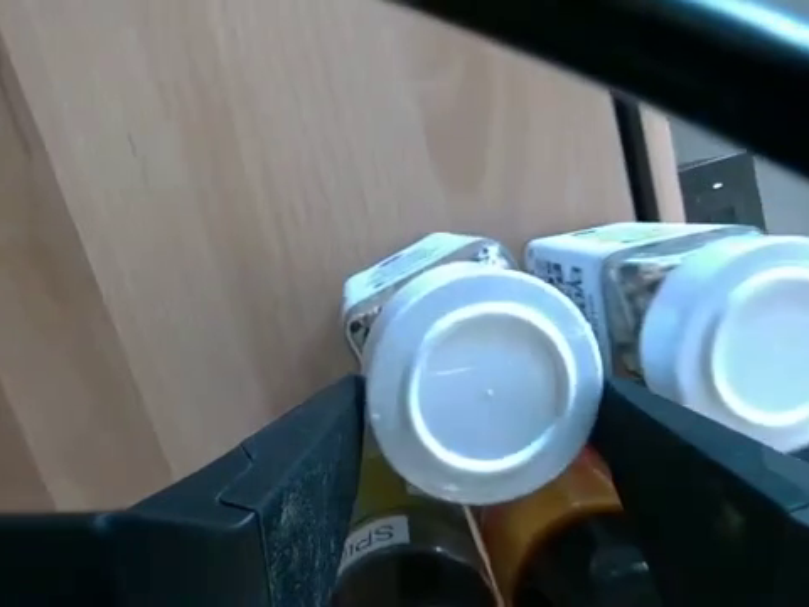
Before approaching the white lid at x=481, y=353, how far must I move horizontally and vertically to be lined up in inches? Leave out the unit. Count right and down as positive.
(-0.1, -0.5)

